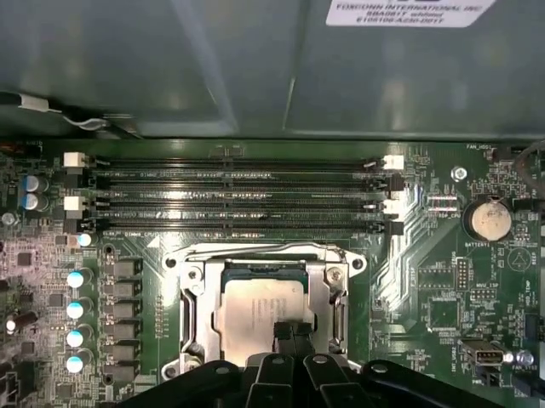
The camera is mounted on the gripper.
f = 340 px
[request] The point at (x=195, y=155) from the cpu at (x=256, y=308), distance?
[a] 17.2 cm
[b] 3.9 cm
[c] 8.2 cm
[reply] c
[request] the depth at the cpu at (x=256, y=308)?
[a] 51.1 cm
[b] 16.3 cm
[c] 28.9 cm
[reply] b
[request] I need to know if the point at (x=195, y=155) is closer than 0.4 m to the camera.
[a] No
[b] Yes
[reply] b
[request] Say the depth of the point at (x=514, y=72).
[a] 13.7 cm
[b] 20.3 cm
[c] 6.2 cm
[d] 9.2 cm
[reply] d
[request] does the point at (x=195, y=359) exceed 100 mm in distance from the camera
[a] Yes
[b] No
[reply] a
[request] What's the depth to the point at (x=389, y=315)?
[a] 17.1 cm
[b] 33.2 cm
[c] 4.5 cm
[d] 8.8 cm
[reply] a
